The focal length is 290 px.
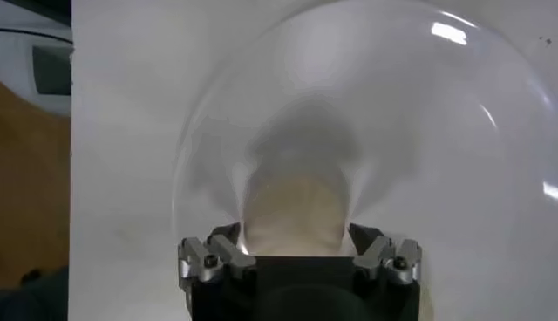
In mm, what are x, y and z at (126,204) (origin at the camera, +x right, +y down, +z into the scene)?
(-133, 36, 242)

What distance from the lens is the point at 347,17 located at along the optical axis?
0.725ft

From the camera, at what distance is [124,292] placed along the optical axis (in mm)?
245

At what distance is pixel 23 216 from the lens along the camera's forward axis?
979 mm

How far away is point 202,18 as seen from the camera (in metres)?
0.236

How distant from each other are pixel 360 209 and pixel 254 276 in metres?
0.125

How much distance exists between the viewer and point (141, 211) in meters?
0.242

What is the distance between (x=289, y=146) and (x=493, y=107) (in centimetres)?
17.1

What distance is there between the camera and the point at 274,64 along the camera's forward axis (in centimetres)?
22.5

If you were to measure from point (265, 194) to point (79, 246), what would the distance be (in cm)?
16.6

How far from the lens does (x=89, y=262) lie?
0.801 ft

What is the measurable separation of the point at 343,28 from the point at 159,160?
0.606ft

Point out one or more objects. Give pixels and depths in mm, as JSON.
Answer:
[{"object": "baozi", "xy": [291, 205], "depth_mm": 259}]

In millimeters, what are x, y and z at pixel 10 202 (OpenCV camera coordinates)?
(-934, 141, 976)

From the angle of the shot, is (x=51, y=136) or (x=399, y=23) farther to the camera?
(x=51, y=136)

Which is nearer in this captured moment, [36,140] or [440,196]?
[440,196]

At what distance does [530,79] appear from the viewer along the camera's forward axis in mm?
231
